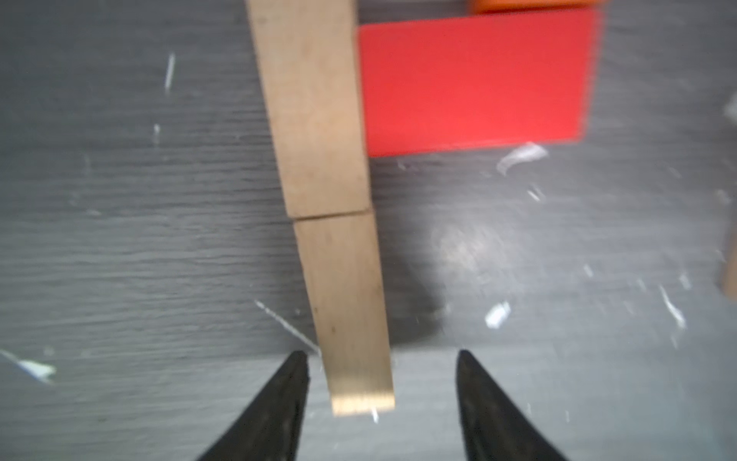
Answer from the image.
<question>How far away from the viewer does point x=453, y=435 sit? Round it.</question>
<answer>It's 13 centimetres away.</answer>
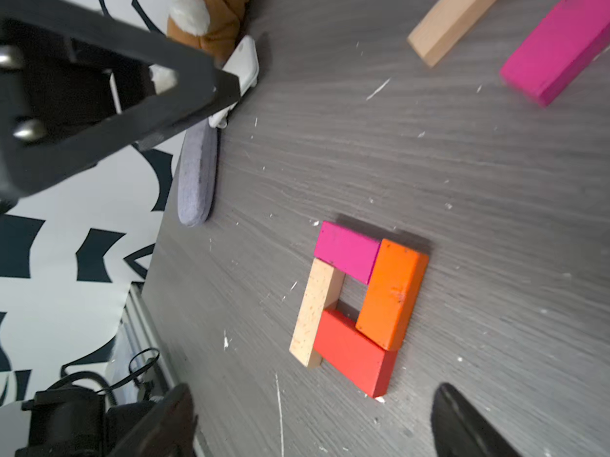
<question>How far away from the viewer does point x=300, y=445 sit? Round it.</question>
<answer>It's 27 centimetres away.</answer>
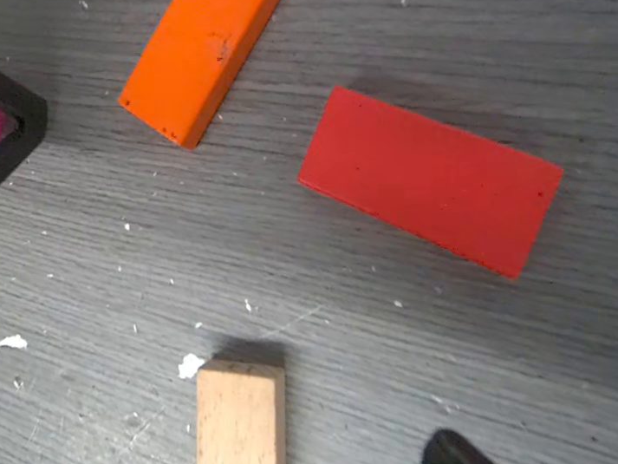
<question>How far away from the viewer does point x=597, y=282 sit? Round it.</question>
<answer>It's 18 centimetres away.</answer>
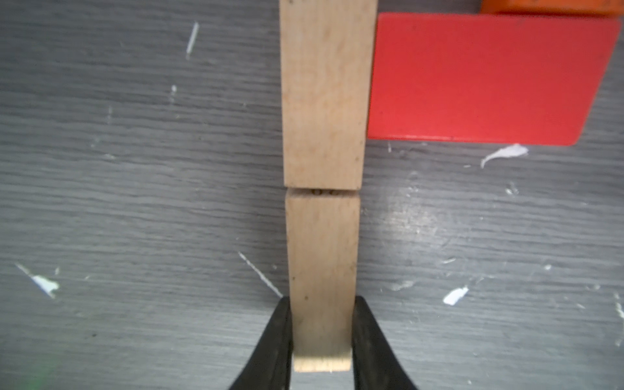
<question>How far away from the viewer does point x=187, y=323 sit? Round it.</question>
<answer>It's 10 centimetres away.</answer>
